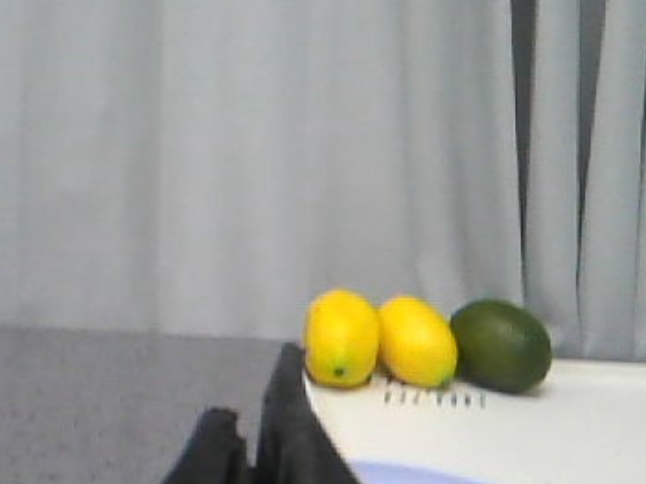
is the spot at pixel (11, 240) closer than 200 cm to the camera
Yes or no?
yes
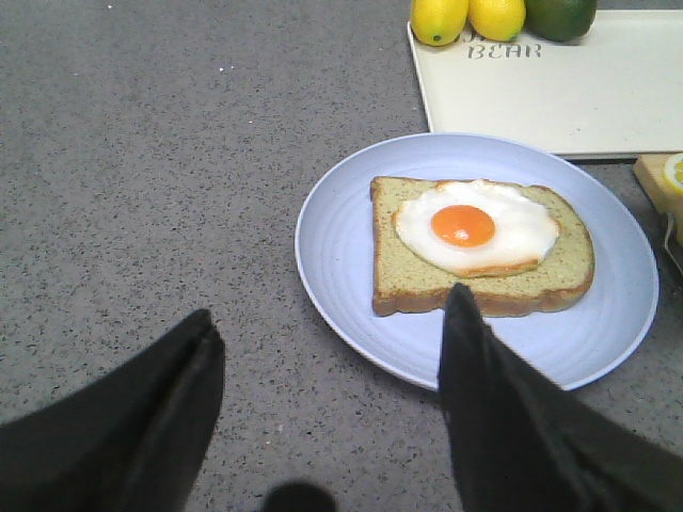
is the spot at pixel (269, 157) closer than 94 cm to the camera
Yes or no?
yes
